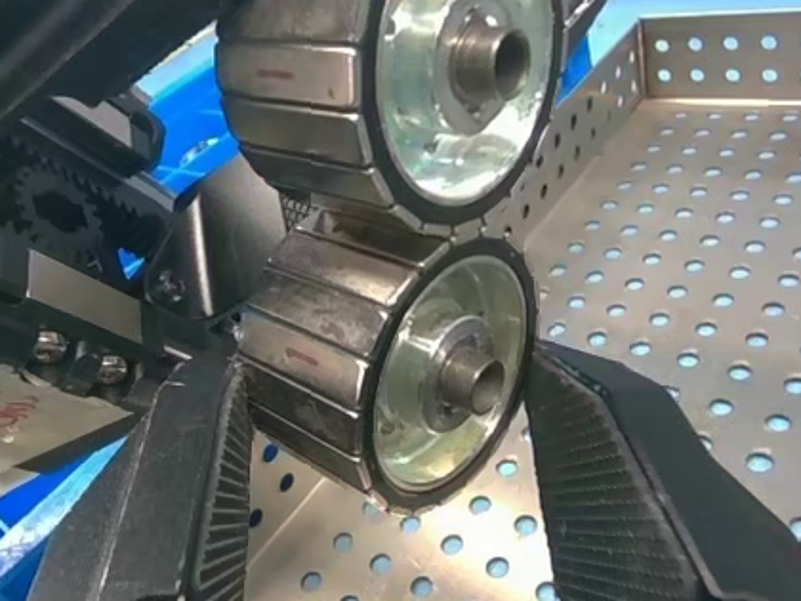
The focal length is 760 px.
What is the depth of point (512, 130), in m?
0.091
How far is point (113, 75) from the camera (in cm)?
8.4
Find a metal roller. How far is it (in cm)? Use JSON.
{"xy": [390, 65], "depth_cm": 7.6}
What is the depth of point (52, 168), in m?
0.129
